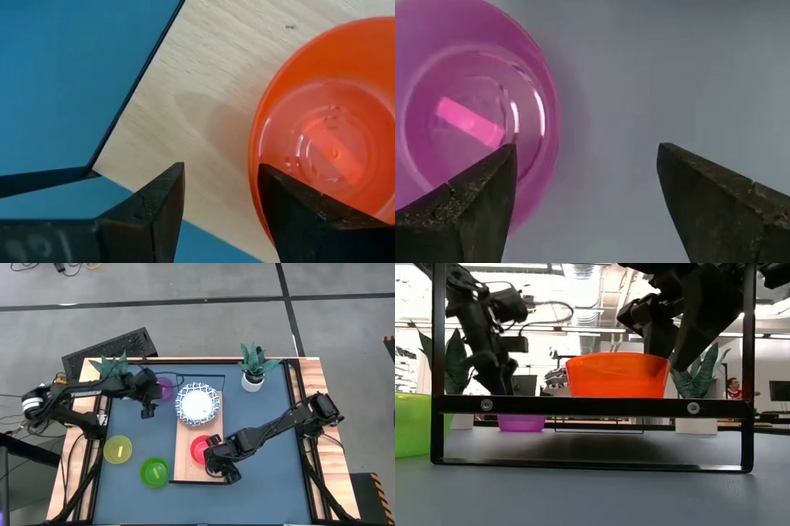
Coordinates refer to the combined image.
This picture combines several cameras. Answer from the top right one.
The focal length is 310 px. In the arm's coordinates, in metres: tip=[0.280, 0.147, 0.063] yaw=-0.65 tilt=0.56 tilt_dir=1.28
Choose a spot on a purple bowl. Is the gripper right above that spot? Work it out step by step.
Purple bowl: pixel (431, 110)
Spot straight below the gripper: (604, 159)
Gap right in the picture ≈ -0.104 m
Gap up in the picture ≈ 0.030 m
Picture right, in the arm's axes = (cos(yaw), sin(yaw)) = (cos(-0.65), sin(-0.65)) = (0.796, -0.605)
Picture up, in the arm's axes = (-sin(yaw), cos(yaw)) = (0.605, 0.796)
Move = gap right × picture right + gap up × picture up = -0.104 × (0.796, -0.605) + 0.030 × (0.605, 0.796) = (-0.065, 0.087) m
New position = tip + move = (0.280, 0.147) + (-0.065, 0.087) = (0.215, 0.234) m
Length of the move = √((-0.065)² + 0.087²) = 0.109 m
Lined up (within 0.02 m)? 0.109 ≥ 0.02, so no
